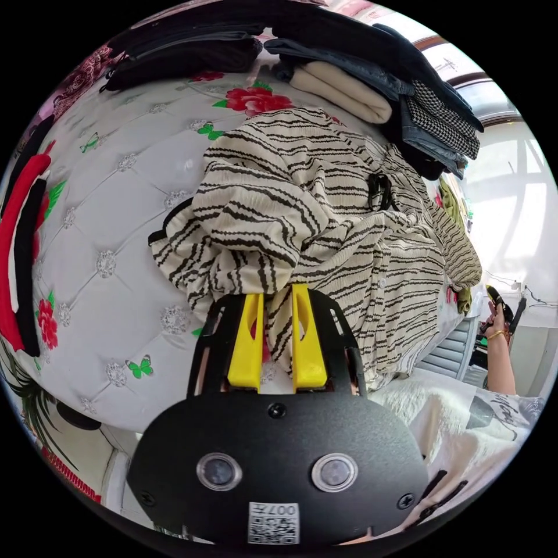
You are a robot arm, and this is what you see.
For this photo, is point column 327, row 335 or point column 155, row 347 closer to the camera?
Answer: point column 327, row 335
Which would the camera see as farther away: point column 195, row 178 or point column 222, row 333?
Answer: point column 195, row 178
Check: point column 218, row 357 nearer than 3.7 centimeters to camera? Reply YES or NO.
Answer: NO
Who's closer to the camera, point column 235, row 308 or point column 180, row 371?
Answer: point column 235, row 308
